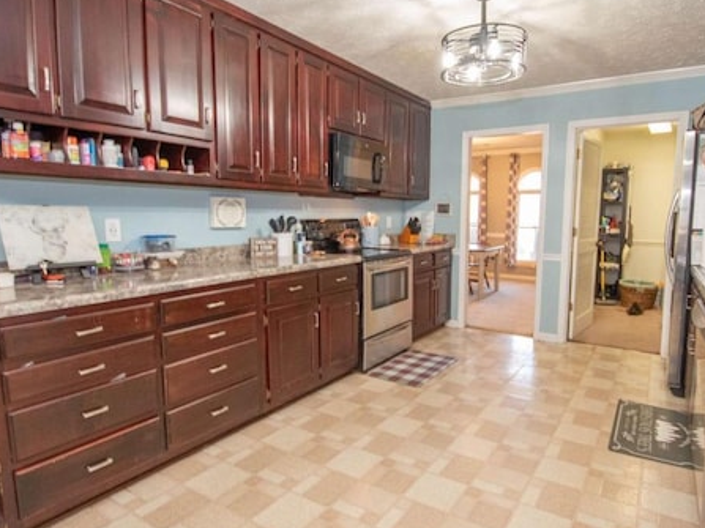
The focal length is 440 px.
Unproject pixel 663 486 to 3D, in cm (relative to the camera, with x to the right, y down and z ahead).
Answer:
(144, 103, 192)

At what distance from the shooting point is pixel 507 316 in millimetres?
5047

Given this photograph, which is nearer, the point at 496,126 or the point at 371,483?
the point at 371,483

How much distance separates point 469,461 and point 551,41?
2663mm

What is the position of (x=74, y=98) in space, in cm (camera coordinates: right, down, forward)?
(-121, -73, 204)

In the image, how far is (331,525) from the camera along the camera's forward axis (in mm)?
1808

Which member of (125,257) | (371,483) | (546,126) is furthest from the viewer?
(546,126)

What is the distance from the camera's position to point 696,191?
2.65 m

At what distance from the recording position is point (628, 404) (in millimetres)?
2719

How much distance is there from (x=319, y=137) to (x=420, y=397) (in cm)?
198

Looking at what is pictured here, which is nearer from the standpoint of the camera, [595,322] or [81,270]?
[81,270]

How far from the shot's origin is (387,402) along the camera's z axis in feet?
9.47

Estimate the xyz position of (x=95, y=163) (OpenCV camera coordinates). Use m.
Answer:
(-1.21, -0.48, 2.21)

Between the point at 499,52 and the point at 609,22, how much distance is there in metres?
1.05

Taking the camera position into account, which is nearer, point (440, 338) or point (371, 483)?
point (371, 483)

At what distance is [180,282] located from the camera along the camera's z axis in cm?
215

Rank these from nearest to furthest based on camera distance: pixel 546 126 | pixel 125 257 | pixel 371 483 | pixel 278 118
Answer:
pixel 371 483, pixel 125 257, pixel 278 118, pixel 546 126

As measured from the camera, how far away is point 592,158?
416cm

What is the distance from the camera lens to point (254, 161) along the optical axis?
9.24ft

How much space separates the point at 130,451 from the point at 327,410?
1.11 meters

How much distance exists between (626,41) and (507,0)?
108 centimetres

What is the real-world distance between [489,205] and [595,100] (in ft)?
14.9

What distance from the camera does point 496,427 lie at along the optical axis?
2502 millimetres
